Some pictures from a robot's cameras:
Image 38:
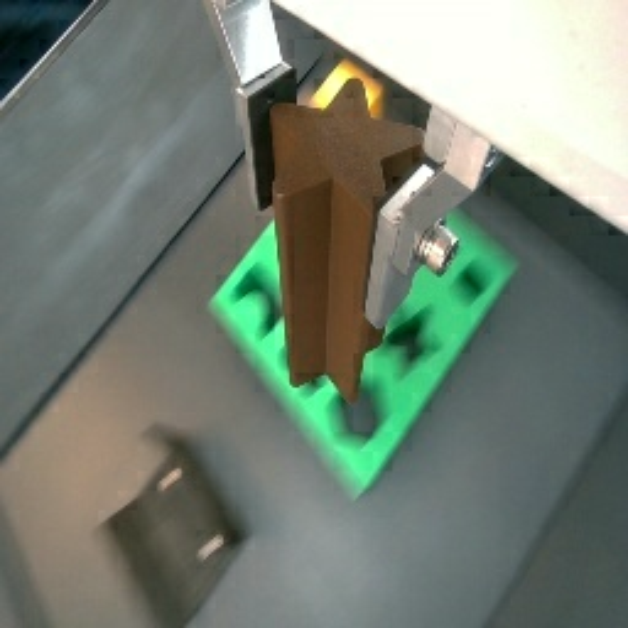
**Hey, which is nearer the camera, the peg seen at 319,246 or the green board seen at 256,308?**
The peg.

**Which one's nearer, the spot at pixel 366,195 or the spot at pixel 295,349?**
The spot at pixel 366,195.

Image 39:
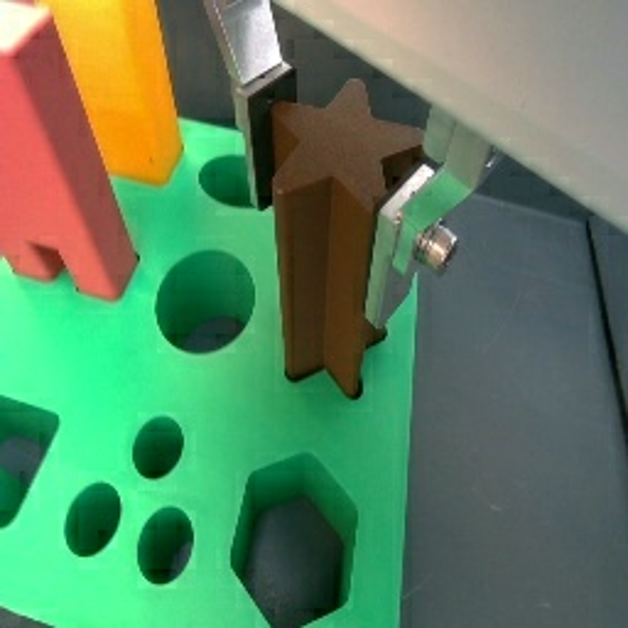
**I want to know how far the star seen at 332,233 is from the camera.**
About 14.1 centimeters.

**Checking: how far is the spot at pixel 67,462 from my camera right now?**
About 16.5 centimeters.

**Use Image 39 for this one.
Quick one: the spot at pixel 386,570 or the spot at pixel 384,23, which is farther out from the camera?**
The spot at pixel 386,570.

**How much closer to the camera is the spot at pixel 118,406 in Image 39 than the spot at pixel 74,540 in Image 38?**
27.5 centimeters.

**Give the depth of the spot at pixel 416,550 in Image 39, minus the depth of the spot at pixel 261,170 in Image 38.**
3.8 centimeters.

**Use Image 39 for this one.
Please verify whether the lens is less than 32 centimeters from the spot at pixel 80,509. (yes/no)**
Yes.

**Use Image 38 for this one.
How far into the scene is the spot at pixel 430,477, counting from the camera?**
About 40.0 centimeters.

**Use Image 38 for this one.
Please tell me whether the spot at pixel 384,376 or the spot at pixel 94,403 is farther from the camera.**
The spot at pixel 94,403.

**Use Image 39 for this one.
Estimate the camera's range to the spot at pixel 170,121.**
About 23.5 centimeters.

